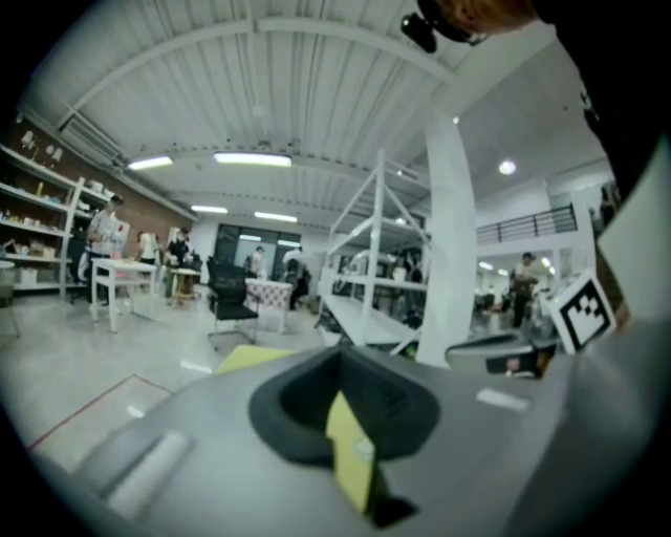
The camera is separated from the point at <480, 253> by 5.6 m.
A straight line from the point at <302, 203> to the point at <358, 140> would be 2.6 m long.
The z-distance from the camera to the point at <319, 245> is 5.4 m.
Of the point at <263, 147> and the point at <290, 240>, the more remote from the camera is the point at <290, 240>.
Along the camera's viewing axis, the point at <272, 343> is 1.9 m out.
Looking through the camera, the point at <302, 203> is about 4.1 m away.
